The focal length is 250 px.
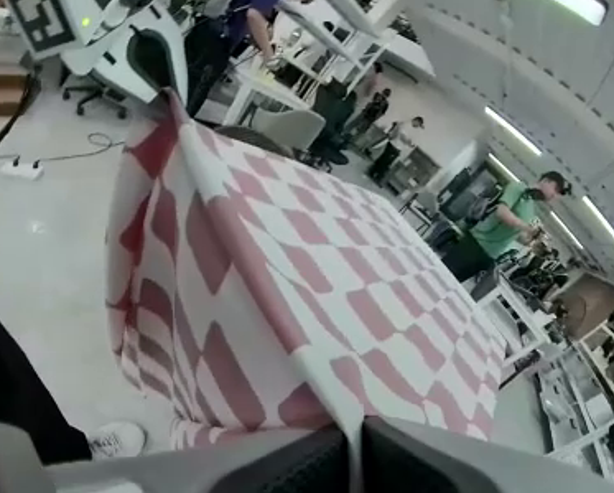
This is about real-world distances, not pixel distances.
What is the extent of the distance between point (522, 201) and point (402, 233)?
4.963 feet

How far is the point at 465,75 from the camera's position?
3.445 metres

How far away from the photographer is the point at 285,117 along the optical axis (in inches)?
58.45

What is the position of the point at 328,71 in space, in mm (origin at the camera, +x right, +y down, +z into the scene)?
(177, -2281, 3012)

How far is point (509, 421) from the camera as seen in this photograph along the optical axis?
1.425 meters

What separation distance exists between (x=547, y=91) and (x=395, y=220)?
3154 millimetres

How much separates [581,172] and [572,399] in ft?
11.151

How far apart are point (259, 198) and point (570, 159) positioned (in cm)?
470.5

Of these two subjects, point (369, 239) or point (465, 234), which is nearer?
point (369, 239)

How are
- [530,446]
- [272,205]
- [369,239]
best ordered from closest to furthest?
[272,205], [369,239], [530,446]

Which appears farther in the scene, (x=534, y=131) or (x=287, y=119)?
(x=534, y=131)

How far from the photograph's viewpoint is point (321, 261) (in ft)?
1.243

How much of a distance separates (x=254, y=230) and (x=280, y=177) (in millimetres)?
219

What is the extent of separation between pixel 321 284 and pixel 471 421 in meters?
0.310

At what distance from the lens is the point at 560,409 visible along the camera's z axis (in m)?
1.443

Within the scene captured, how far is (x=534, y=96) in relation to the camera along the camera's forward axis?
2.286 meters

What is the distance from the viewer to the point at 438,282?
603 mm

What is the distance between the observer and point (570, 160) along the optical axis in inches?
98.11

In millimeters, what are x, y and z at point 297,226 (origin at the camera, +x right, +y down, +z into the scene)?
(-16, -33, 417)

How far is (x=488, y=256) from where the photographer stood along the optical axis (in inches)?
69.04

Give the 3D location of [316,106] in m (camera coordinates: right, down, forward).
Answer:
(0.058, -1.568, 2.703)

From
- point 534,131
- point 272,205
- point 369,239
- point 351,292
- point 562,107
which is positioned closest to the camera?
point 351,292

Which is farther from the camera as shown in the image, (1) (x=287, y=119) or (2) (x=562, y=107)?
(2) (x=562, y=107)
